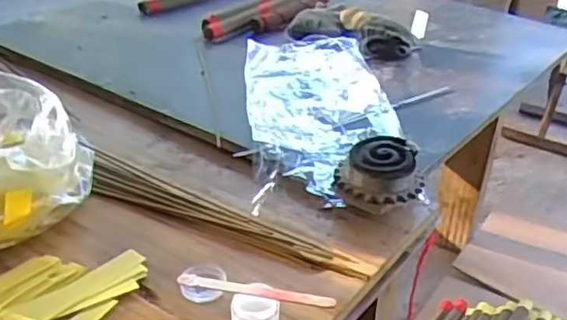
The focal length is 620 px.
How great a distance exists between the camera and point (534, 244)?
3.951ft

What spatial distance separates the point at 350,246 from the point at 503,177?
3.352ft

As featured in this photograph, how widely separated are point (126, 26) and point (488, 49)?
0.574 m

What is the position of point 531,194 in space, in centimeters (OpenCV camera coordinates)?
(58.1, 8.1, 141.2)

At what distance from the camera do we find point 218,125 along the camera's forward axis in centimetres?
73.1

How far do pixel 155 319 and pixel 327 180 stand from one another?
8.79 inches

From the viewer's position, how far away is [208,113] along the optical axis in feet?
2.487

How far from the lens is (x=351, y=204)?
59.9cm

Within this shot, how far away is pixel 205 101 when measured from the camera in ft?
2.568

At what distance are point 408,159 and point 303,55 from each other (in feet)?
0.988

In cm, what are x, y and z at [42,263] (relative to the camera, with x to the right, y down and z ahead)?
(-20.2, 8.8, 53.2)

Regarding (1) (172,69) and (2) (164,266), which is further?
(1) (172,69)

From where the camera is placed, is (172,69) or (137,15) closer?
(172,69)

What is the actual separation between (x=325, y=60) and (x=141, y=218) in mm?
367

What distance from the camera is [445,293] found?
3.568 ft

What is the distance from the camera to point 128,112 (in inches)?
30.84

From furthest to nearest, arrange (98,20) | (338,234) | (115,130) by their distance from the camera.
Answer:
1. (98,20)
2. (115,130)
3. (338,234)

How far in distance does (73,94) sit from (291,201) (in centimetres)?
37.2

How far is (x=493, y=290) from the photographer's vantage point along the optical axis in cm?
110.5

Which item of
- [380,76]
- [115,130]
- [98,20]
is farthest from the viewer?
[98,20]

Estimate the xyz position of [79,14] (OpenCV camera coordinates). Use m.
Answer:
(-0.338, -0.240, 1.084)

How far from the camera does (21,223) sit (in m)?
0.543

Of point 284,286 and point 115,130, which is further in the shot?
point 115,130
